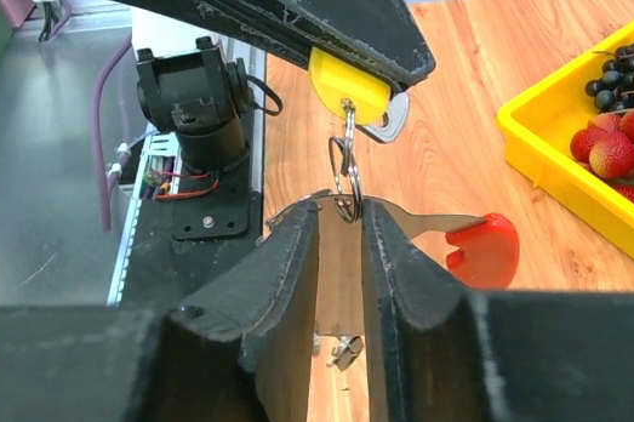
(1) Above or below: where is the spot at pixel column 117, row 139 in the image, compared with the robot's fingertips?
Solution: above
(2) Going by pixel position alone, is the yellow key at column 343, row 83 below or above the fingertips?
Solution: above
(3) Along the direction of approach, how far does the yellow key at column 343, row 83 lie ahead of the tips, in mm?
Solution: 14 millimetres
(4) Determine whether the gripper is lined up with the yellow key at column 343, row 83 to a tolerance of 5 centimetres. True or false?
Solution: true
